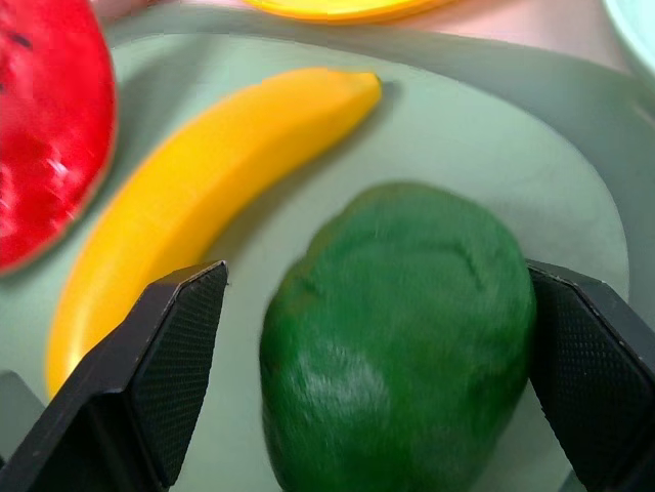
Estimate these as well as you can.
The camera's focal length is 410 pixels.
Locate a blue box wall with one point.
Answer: not visible
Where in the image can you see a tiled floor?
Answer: not in frame
How much distance separates the camera from the spot at pixel (612, 310)? Spell it out.
Answer: sixty-eight millimetres
Give the depth of the spot at pixel (221, 22) relative to the camera. Spell it out.
Answer: one hundred ninety-seven millimetres
